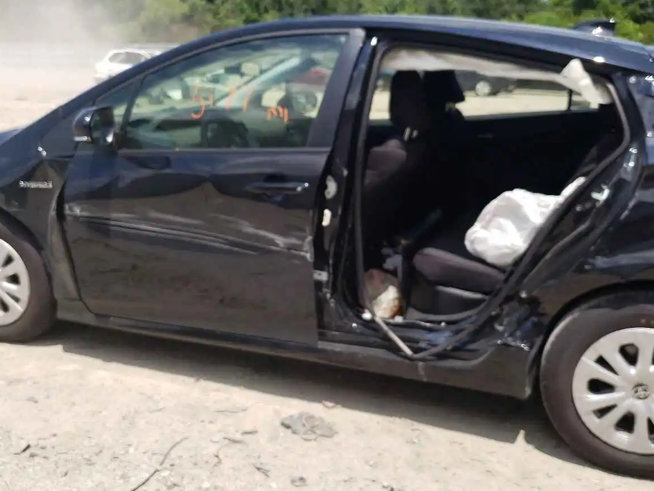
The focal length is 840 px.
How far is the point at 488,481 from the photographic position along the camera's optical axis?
127 inches

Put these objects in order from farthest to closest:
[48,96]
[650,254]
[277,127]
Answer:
1. [48,96]
2. [277,127]
3. [650,254]

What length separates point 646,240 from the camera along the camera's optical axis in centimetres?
305

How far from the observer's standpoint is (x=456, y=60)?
352cm

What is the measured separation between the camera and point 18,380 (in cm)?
405

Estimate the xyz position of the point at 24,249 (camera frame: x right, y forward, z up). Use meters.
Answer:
(-1.50, 4.23, -0.02)

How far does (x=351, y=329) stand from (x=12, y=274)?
6.03 ft

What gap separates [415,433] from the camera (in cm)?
360

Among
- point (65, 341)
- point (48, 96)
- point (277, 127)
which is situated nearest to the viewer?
point (277, 127)

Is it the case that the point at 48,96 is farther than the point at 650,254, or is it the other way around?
the point at 48,96

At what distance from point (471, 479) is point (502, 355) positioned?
51 cm

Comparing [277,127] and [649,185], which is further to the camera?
[277,127]

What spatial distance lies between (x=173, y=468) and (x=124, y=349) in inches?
50.5

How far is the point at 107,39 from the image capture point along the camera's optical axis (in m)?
60.4

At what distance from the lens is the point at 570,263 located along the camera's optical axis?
319 cm

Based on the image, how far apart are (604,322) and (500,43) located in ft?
3.87

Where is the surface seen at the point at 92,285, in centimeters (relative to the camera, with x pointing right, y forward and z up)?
(-113, 410, -20)

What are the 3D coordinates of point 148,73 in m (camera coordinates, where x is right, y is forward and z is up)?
(-0.83, 3.97, 0.80)

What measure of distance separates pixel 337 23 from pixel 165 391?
1.85 m

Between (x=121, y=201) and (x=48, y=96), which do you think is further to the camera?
(x=48, y=96)

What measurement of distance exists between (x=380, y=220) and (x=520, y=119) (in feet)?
4.53

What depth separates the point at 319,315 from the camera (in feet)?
12.0

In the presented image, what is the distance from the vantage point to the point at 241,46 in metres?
3.84
